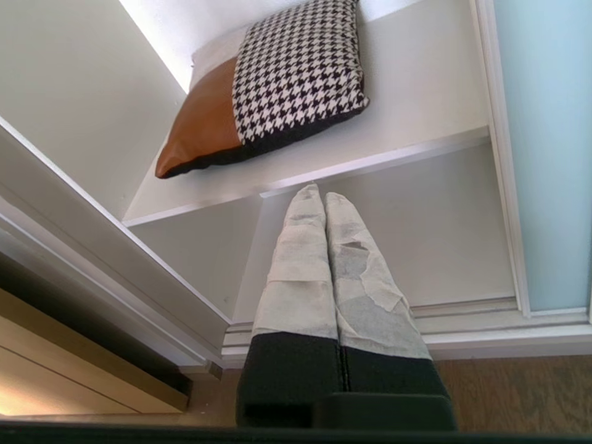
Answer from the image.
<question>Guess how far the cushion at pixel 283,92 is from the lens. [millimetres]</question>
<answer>670 mm</answer>
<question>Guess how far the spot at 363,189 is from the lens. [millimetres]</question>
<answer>1237 mm</answer>
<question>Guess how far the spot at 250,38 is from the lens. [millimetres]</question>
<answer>806 mm</answer>
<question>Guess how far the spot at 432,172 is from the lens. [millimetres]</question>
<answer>1157 mm</answer>
